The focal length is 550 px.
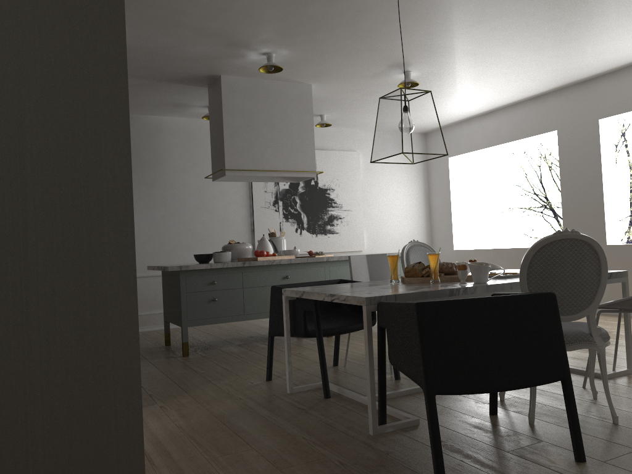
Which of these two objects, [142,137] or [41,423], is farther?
[142,137]

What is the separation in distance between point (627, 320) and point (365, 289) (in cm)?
160

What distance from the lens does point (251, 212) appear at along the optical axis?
659 centimetres

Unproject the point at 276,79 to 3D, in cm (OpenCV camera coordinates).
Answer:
(-37, -145, 503)

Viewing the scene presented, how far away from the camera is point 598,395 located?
107 inches

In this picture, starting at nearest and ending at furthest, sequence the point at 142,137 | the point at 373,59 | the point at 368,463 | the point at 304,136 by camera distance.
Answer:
the point at 368,463, the point at 373,59, the point at 304,136, the point at 142,137

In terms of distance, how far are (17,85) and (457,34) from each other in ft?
13.2

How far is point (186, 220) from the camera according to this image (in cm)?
622

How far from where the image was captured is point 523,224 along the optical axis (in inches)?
271

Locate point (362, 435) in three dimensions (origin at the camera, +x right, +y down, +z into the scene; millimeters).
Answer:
(197, 837, 2310)

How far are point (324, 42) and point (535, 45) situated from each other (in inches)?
69.6

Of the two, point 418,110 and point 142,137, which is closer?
point 142,137

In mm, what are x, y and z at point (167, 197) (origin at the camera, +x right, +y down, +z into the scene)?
(-1666, -447, 6142)

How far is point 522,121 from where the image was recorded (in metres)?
6.33

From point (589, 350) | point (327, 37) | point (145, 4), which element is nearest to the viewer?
point (589, 350)

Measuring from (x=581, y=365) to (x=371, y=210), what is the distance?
428cm

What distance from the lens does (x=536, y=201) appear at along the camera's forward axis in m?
6.69

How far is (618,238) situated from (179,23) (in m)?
4.63

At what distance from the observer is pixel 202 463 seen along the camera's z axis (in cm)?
209

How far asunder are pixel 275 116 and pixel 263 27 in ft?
4.10

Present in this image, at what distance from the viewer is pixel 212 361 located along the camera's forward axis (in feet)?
13.3

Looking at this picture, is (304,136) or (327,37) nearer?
(327,37)

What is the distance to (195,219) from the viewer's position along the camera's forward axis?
6276 mm
